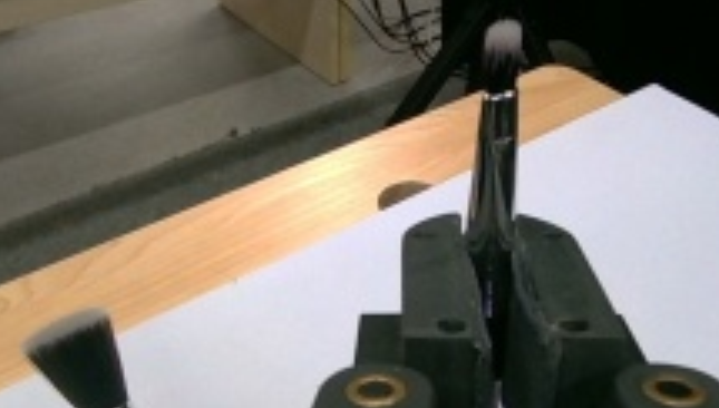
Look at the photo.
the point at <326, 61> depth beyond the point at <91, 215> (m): 0.40
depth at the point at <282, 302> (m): 0.40
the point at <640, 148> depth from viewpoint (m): 0.53
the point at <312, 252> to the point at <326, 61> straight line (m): 1.44
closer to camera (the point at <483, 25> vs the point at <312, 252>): point at <312, 252>
